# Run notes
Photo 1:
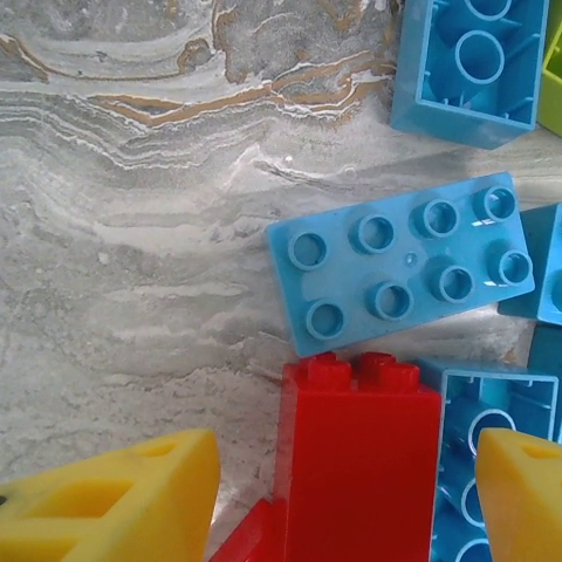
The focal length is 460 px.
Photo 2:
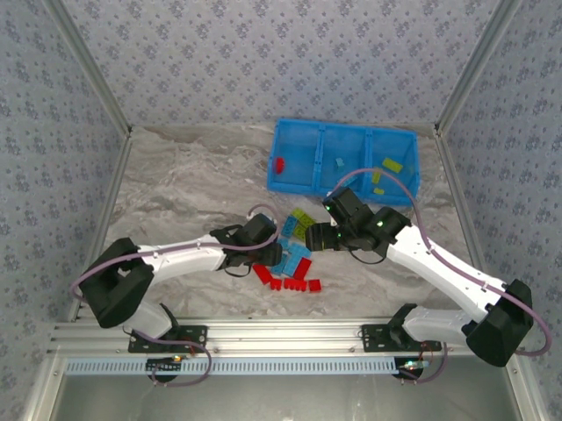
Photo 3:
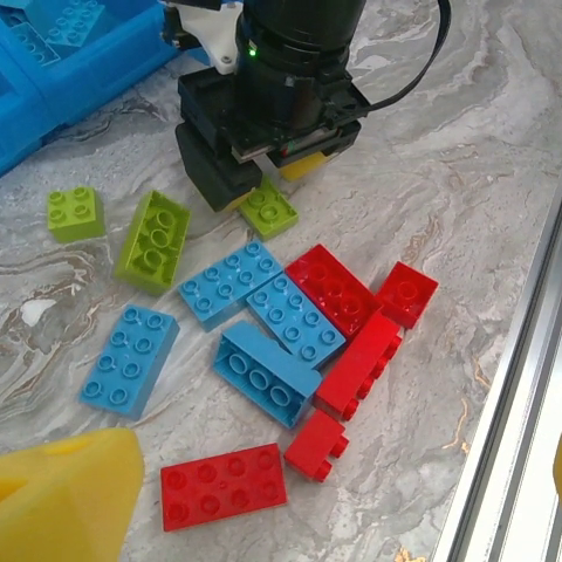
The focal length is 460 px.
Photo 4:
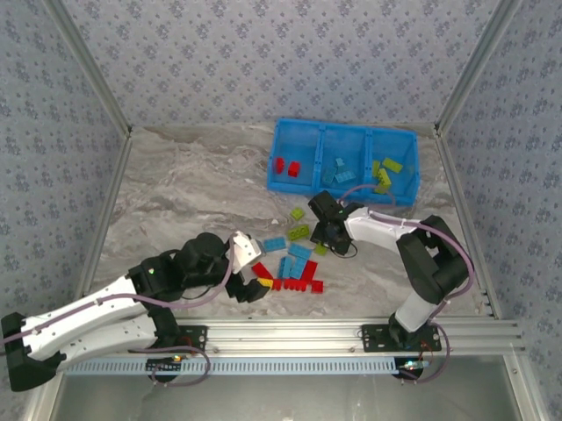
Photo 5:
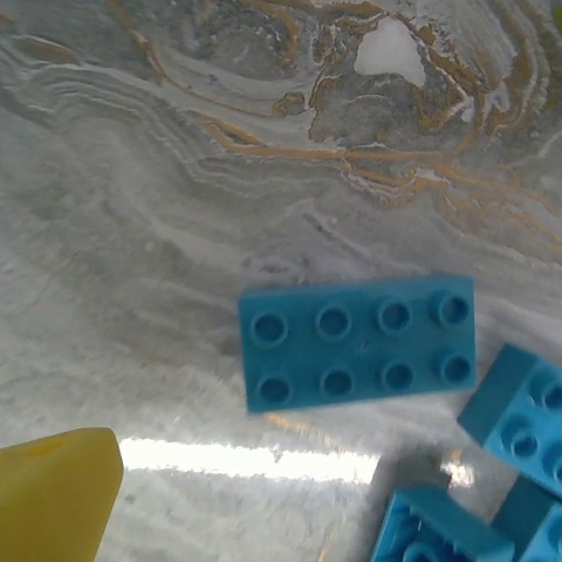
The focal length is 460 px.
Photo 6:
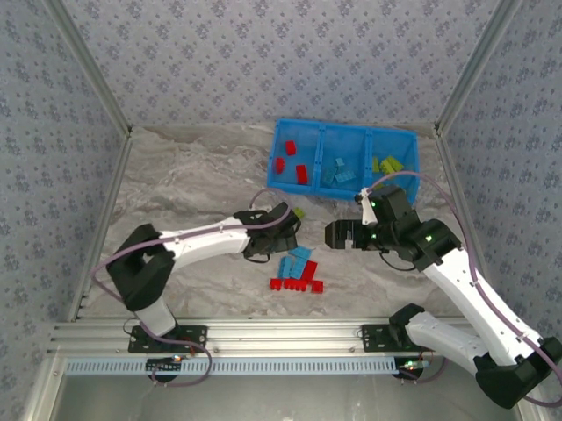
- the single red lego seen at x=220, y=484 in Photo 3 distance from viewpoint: 24.3 cm
